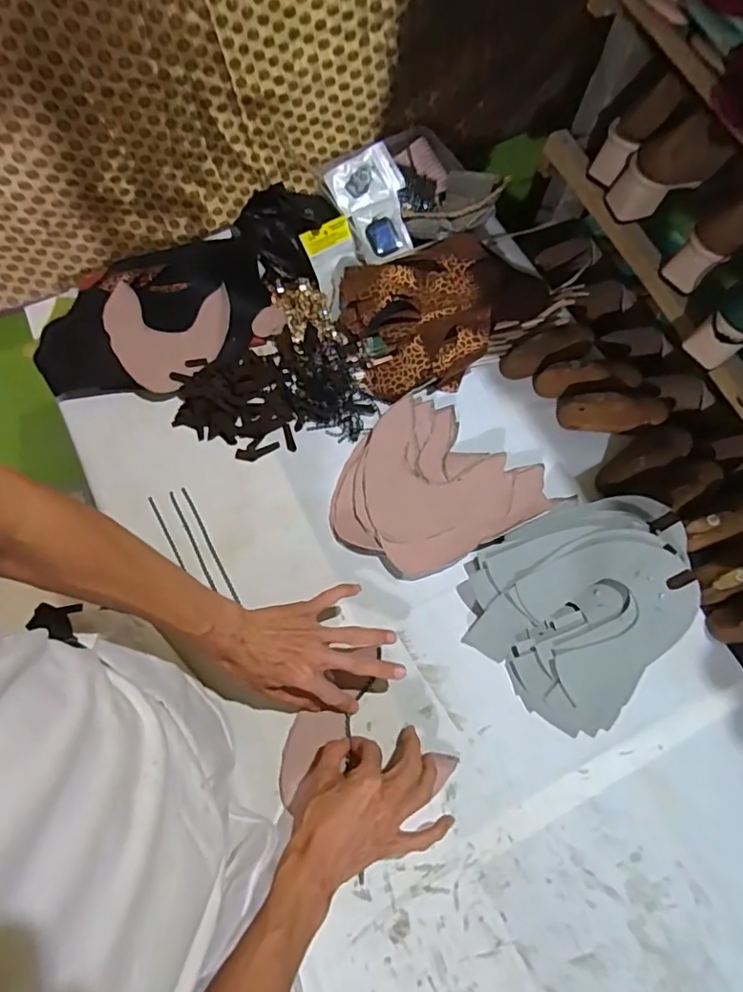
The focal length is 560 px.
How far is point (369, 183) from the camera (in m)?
0.787
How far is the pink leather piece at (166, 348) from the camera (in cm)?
75.0
